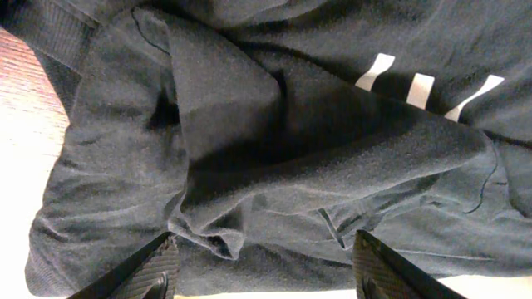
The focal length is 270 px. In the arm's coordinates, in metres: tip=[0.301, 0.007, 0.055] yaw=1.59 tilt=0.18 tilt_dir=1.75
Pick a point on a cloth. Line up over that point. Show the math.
Cloth: pixel (288, 123)
Spot straight below the gripper: (247, 171)
Error right in the picture: about 0.020 m
Error up in the picture: about 0.028 m
Picture right, in the arm's axes = (cos(yaw), sin(yaw)) = (cos(1.59), sin(1.59)) = (-0.019, 1.000)
Picture up, in the arm's axes = (-sin(yaw), cos(yaw)) = (-1.000, -0.019)
Move = error right * picture right + error up * picture up = 0.020 * (-0.019, 1.000) + 0.028 * (-1.000, -0.019) = (-0.028, 0.019) m
Goal = tip + move = (0.301, 0.007) + (-0.028, 0.019) = (0.273, 0.026) m
Length of the move = sqrt((-0.028)^2 + 0.019^2) = 0.034 m
Lined up before the move (within 0.02 m)? 0.034 >= 0.02, so no
